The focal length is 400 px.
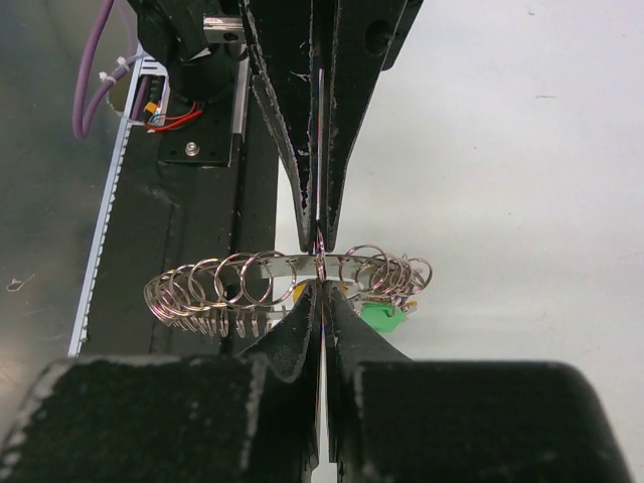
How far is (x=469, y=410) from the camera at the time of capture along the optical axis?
0.032 metres

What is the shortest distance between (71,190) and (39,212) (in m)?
0.036

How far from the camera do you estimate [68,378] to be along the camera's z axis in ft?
0.110

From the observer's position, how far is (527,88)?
18.48 inches

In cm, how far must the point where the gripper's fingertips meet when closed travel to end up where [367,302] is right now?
6.7

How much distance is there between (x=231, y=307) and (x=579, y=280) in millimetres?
361

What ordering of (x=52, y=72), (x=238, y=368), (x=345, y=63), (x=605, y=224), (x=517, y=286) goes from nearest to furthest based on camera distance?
1. (x=238, y=368)
2. (x=345, y=63)
3. (x=517, y=286)
4. (x=605, y=224)
5. (x=52, y=72)

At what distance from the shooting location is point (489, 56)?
0.484 metres

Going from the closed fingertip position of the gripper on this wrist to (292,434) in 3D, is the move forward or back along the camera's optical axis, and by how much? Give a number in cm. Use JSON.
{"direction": "back", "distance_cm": 9.4}

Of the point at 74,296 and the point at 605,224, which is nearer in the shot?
the point at 74,296

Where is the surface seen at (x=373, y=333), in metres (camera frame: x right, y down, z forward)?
(0.011, 0.021, 0.094)

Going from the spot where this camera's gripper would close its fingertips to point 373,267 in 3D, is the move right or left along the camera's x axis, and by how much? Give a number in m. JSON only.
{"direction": "right", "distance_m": 0.023}

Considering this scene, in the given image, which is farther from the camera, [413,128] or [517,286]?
[413,128]

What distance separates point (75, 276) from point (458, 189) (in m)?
0.385

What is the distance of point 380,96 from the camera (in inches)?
17.81

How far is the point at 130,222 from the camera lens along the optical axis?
0.380m

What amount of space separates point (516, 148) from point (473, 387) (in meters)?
0.467

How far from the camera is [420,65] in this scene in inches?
18.56

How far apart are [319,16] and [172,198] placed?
1.050ft

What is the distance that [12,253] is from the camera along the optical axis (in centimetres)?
36.5

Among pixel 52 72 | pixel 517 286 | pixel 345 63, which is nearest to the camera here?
pixel 345 63

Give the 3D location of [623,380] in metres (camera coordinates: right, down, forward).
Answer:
(0.270, 0.125, 0.354)

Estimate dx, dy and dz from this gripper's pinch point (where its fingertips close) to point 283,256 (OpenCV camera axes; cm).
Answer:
(-1.7, -1.2, 1.5)

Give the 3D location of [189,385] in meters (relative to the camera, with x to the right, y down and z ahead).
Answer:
(-0.012, 0.012, 0.033)

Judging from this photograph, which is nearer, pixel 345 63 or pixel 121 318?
pixel 345 63

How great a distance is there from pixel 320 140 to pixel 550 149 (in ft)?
1.333

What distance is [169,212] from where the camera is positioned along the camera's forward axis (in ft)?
1.265
